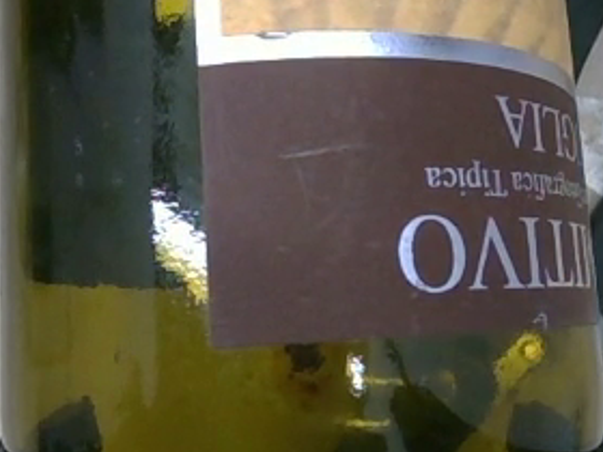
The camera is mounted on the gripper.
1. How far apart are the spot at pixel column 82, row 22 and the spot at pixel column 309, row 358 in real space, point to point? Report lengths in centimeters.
4.0 centimeters
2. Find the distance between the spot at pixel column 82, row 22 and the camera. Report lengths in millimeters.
93 millimeters
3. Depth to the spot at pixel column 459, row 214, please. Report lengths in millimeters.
89 millimeters
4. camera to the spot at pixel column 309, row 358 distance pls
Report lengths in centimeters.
8.4 centimeters
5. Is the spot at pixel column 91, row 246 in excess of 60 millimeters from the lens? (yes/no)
yes
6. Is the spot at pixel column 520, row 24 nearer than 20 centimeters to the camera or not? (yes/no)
yes
